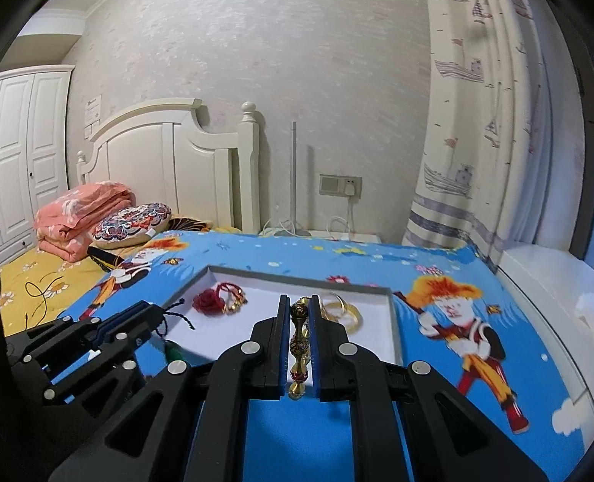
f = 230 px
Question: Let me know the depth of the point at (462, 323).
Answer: 10.6 inches

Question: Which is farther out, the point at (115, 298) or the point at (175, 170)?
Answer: The point at (175, 170)

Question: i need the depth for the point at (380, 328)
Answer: 10.9 inches

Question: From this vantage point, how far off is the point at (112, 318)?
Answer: 4.4 inches

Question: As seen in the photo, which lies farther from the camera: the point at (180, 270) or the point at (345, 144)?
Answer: The point at (345, 144)

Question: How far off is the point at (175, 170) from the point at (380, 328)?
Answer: 44.4 inches

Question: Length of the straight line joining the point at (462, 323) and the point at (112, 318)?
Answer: 15.9 inches

